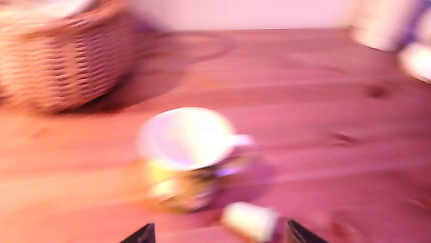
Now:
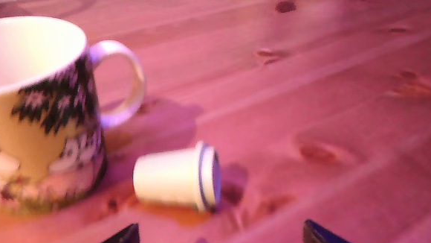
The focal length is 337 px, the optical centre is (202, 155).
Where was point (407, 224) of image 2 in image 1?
out of view
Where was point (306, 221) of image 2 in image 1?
on the gripper
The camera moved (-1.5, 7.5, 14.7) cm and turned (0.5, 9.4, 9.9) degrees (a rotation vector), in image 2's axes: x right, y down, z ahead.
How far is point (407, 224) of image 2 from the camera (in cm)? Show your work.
In image 1: out of view, so can't triangulate
Estimated depth ≈ 18.1 cm
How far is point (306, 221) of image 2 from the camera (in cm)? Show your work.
In image 1: it moves with the camera, so can't triangulate
Estimated depth ≈ 12.9 cm
